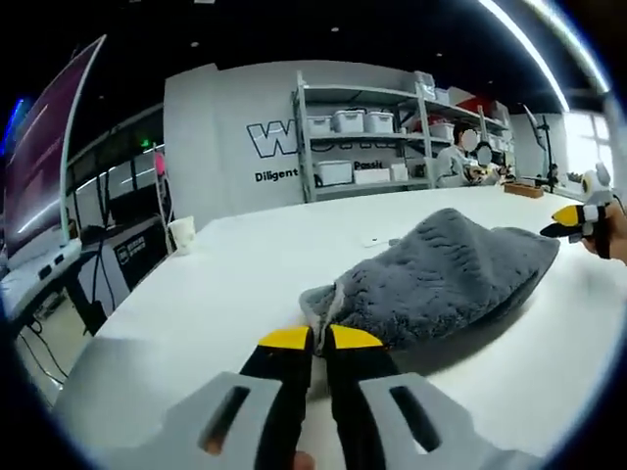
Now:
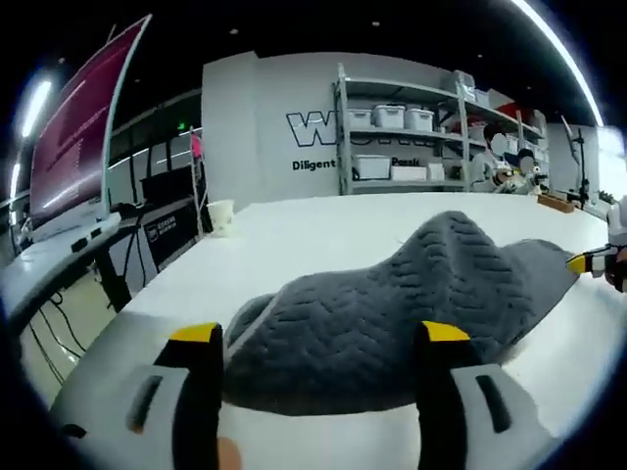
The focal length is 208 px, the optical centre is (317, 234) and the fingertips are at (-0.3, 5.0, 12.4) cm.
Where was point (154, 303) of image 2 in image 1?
[125, 327]
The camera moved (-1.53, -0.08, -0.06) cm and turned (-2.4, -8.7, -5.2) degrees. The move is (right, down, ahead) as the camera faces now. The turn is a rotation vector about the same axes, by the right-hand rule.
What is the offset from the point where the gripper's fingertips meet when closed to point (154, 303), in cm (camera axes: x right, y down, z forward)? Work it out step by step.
In image 1: (125, 327)
Lens distortion: too large to triangulate
Depth ≈ 21.9 cm
Right of the camera ≈ -23.7 cm
Down from the camera ≈ 9.9 cm
From the fingertips = (right, down, depth) − fingertips = (-23.7, 9.9, 21.9) − (-0.3, 5.0, 12.4) = (-23.4, 4.9, 9.5) cm
Is that point where the fingertips would close? no
